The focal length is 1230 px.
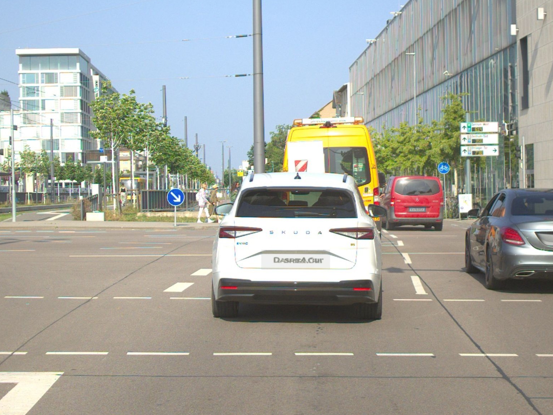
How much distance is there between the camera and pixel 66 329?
12.5 meters

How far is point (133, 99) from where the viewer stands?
5402 cm

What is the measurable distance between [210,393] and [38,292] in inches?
312

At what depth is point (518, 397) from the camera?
29.0 feet

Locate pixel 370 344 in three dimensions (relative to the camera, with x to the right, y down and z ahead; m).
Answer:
(0.88, 1.27, 11.52)

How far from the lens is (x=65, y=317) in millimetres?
13572

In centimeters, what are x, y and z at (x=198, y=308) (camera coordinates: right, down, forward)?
(-93, 119, 1455)

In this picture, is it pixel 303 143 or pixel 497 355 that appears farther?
pixel 303 143

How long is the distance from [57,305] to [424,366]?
610 cm

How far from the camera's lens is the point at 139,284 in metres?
17.9

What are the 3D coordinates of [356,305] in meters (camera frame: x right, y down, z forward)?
(0.79, 0.96, 12.15)

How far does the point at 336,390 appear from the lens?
29.9ft

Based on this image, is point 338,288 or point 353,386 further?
point 338,288

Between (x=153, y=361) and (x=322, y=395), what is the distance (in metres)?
2.12

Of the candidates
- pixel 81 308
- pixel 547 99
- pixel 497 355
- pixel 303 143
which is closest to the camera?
pixel 497 355

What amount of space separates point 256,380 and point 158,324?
367 centimetres

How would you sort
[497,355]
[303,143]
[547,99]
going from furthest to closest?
[547,99]
[303,143]
[497,355]

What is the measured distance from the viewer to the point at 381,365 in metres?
10.3

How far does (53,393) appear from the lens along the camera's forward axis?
8817mm

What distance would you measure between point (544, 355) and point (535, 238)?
497cm

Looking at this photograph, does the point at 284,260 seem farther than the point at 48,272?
No

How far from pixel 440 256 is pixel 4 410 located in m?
16.9

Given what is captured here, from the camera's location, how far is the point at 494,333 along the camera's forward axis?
491 inches
